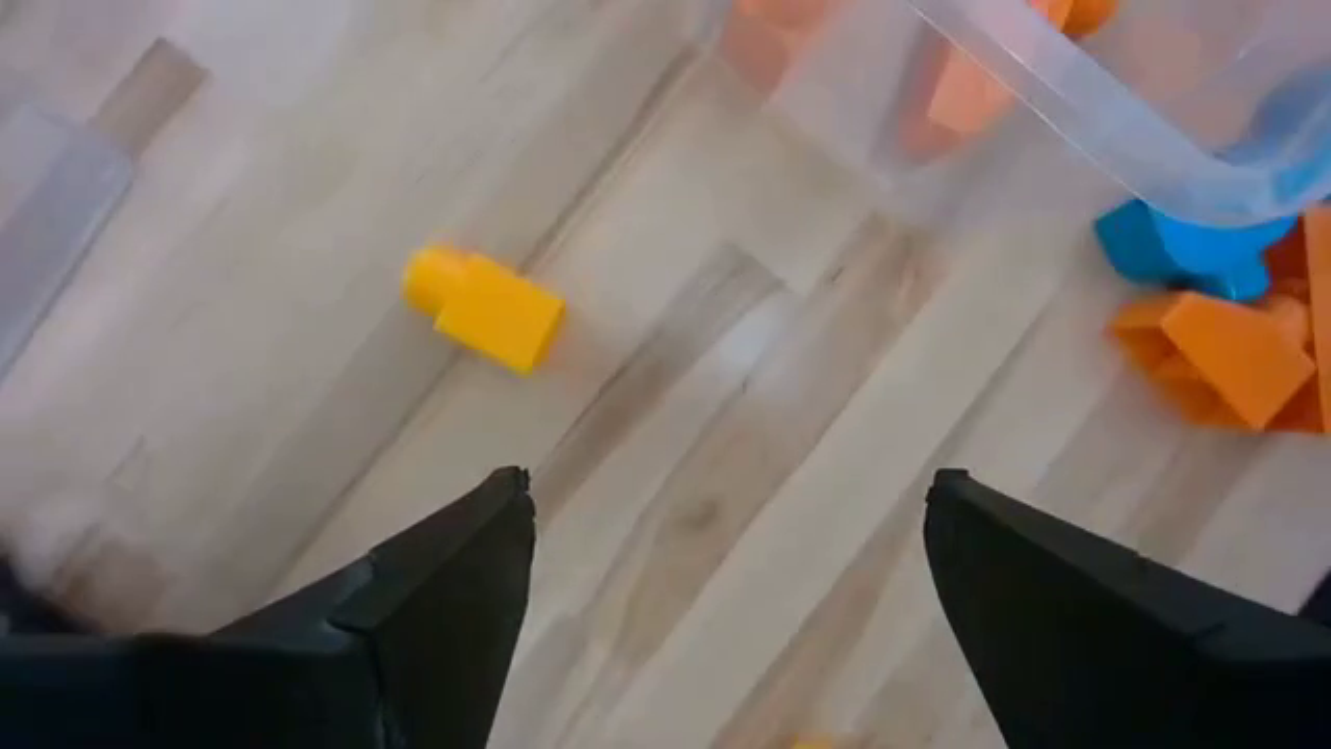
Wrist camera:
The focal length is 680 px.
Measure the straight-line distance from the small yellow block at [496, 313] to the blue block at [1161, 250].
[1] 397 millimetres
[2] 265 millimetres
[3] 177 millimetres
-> [2]
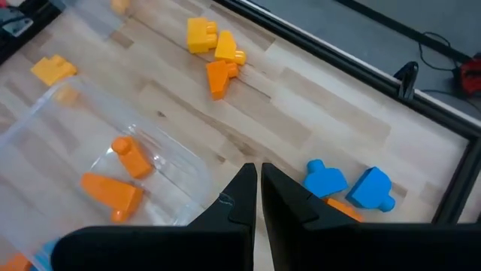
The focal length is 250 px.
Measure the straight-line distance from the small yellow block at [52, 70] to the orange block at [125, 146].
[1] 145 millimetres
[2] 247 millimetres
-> [2]
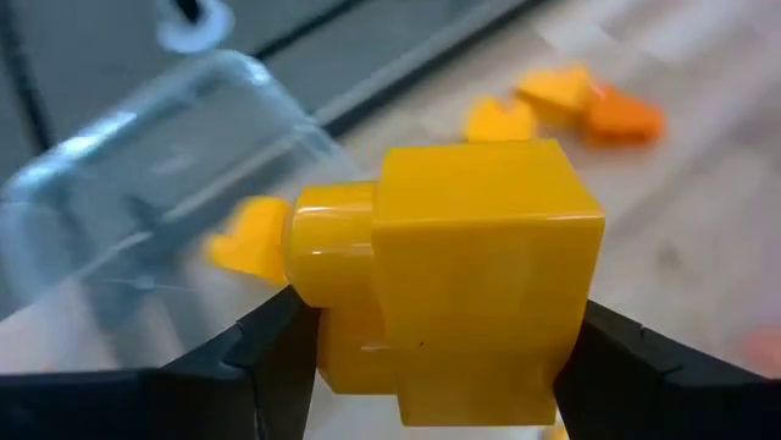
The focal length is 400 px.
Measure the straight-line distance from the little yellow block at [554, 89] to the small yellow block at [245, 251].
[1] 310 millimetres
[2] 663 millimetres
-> [1]
